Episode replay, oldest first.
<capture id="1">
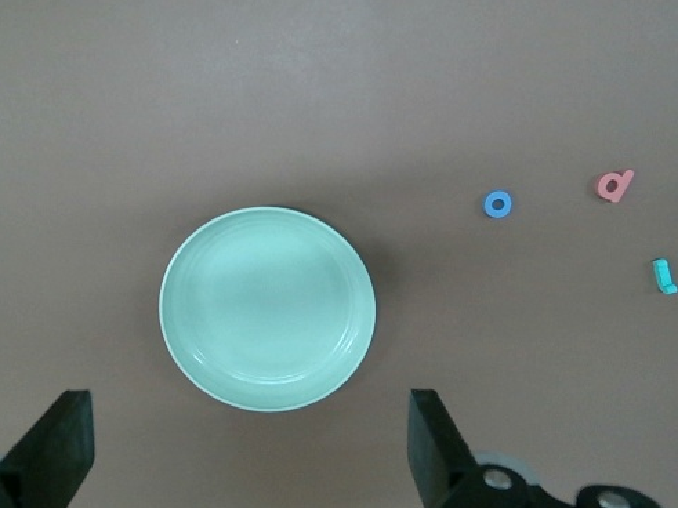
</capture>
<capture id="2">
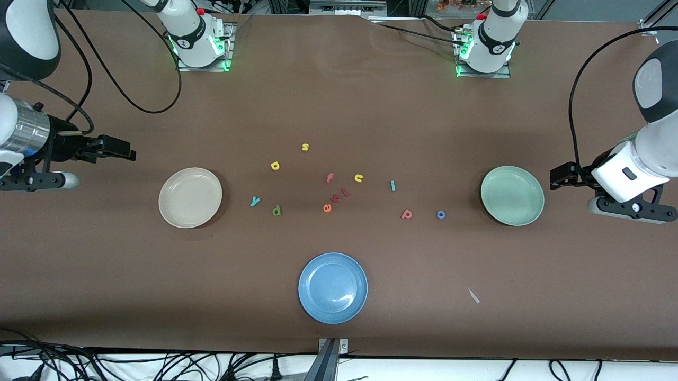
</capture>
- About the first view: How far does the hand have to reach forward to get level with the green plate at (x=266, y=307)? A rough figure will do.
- roughly 34cm
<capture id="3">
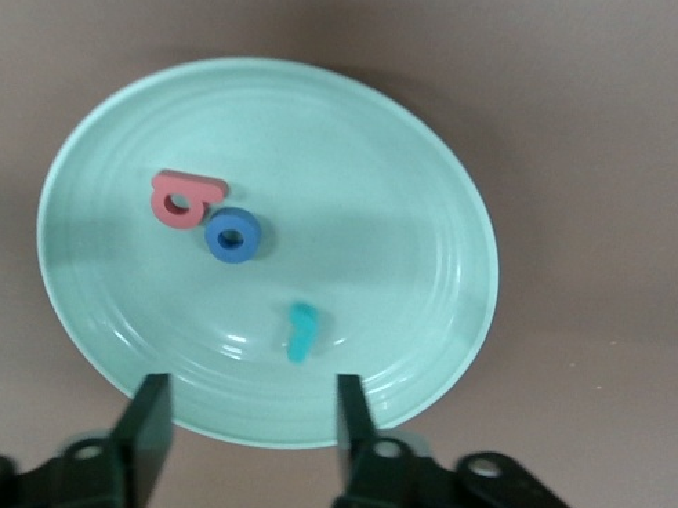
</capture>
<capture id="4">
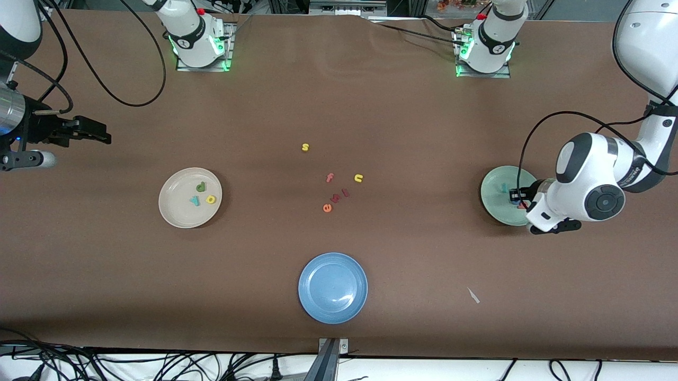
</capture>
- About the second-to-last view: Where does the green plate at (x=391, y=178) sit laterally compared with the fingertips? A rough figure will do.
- 5cm right
